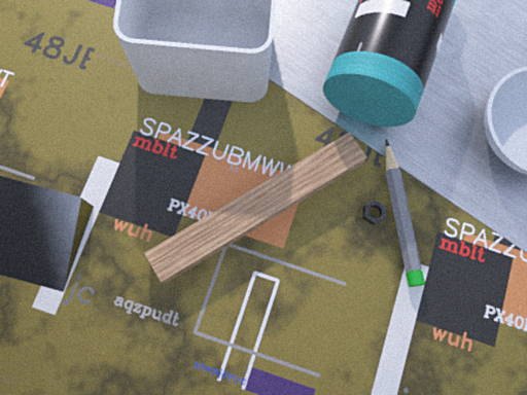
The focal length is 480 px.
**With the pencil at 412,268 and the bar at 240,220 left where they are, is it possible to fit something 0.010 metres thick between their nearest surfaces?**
yes

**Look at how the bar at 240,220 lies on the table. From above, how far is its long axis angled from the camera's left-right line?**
about 32 deg

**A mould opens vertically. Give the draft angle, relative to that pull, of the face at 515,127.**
about 90 deg

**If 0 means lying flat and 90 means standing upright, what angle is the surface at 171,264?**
about 0 deg

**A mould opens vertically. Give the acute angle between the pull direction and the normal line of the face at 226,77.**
about 90 deg

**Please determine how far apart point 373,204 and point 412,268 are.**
about 0.046 metres

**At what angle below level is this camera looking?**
about 77 deg

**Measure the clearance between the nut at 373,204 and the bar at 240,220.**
about 0.024 metres

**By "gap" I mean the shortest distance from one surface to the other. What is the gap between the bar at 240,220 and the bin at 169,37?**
about 0.053 metres

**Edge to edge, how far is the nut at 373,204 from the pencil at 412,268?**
about 0.005 metres

